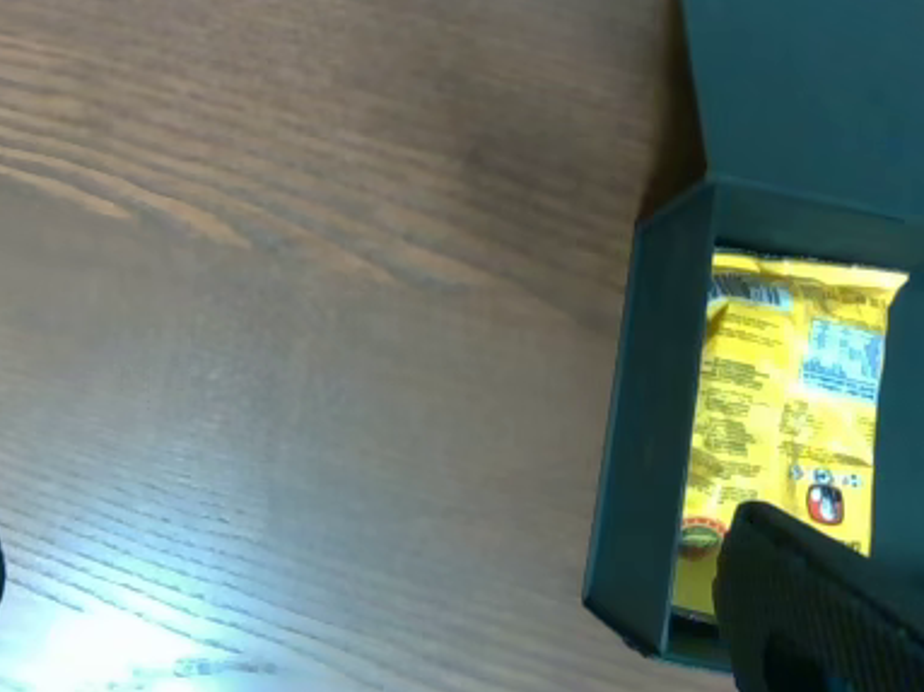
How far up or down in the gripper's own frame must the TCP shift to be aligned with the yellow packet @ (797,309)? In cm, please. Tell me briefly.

It's 9.5 cm down.

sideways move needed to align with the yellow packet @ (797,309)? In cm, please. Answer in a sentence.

Seen from the wrist camera, the yellow packet @ (797,309) is offset from the fingertips by 19.4 cm right.

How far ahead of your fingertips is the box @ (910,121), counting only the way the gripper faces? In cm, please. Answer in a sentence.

For the fingertips to be even with the box @ (910,121), the arm must advance 26.3 cm.

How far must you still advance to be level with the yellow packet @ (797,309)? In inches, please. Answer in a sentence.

The along-axis distance from the fingertips to the yellow packet @ (797,309) works out to 8.8 in.

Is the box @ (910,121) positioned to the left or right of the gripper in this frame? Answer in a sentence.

To grasp the box @ (910,121), the jaws have to slide right.

